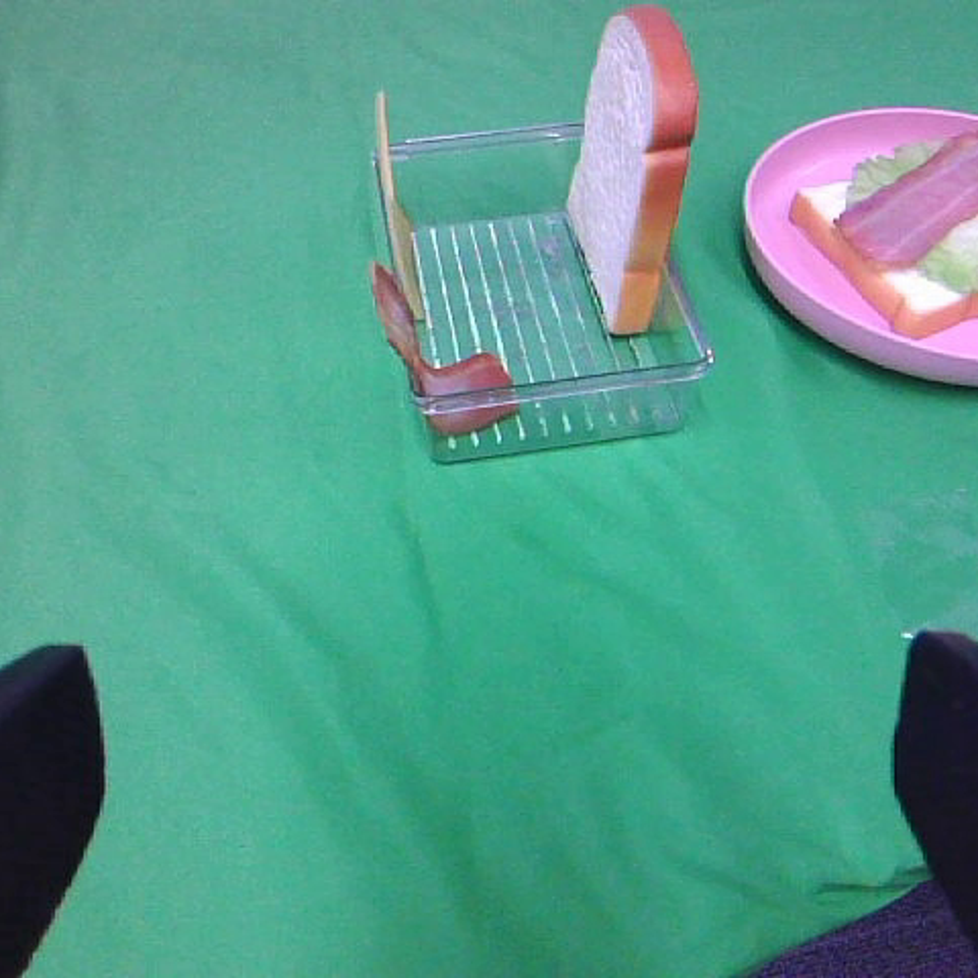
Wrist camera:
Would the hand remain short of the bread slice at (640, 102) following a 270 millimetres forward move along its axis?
yep
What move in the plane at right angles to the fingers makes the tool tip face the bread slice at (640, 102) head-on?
right: 67 millimetres, up: 55 millimetres
